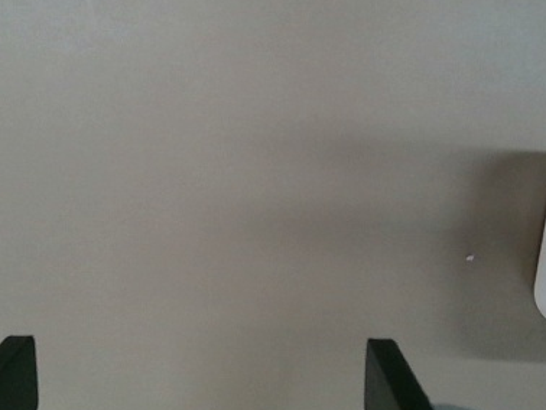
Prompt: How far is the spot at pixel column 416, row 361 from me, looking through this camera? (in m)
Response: Estimated at 0.707 m.

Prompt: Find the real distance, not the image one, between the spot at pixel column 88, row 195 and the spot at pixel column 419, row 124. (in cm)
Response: About 37.8 cm apart.

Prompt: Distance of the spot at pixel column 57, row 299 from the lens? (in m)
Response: Its depth is about 0.643 m.

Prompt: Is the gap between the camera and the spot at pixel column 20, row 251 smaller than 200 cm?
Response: yes

